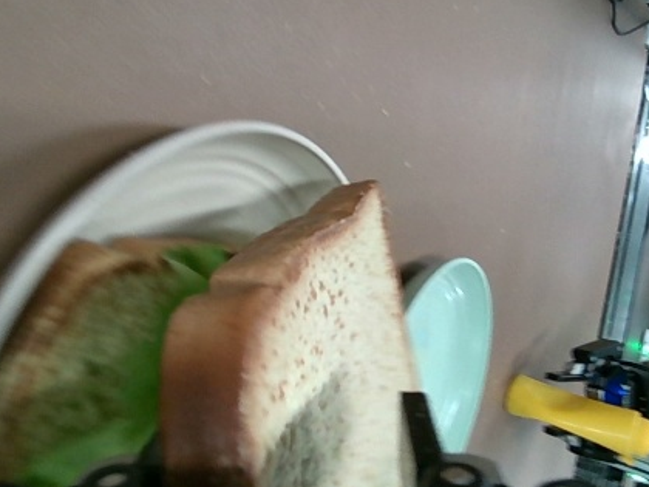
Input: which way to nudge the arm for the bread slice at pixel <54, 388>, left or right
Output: Left for the bread slice at pixel <54, 388>.
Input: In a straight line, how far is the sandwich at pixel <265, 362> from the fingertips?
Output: About 2.0 inches.
